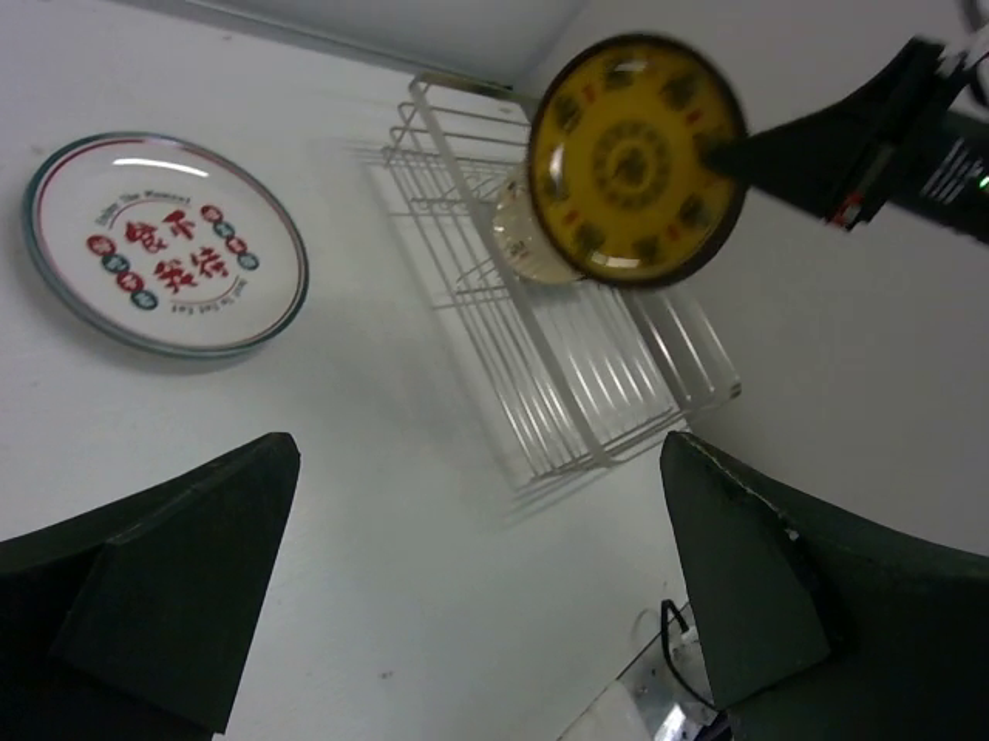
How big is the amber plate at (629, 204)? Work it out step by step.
True size ≈ 14.1 cm
Edges: (633, 284), (639, 35)
Size in pixels = sqrt((639 - 633)^2 + (284 - 35)^2) = 249 px
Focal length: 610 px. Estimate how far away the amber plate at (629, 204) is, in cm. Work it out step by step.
Distance from the camera = focal length * true size / size in pixels = 610 * 14.1 / 249 = 34.5 cm
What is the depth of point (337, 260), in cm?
52.1
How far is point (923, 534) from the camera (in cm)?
71.8
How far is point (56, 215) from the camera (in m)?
0.372
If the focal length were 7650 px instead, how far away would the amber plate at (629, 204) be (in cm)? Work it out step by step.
Distance from the camera = focal length * true size / size in pixels = 7650 * 14.1 / 249 = 433.2 cm
